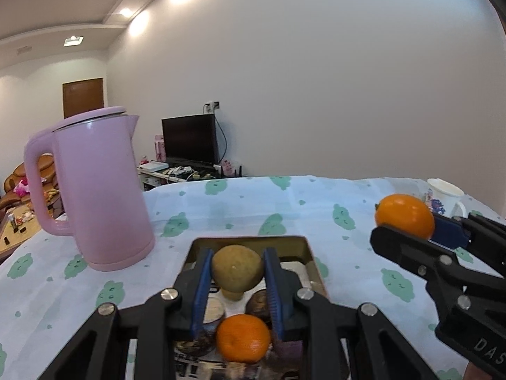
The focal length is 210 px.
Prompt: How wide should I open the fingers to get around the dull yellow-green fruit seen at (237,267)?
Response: 26 mm

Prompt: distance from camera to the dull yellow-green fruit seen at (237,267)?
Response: 101 mm

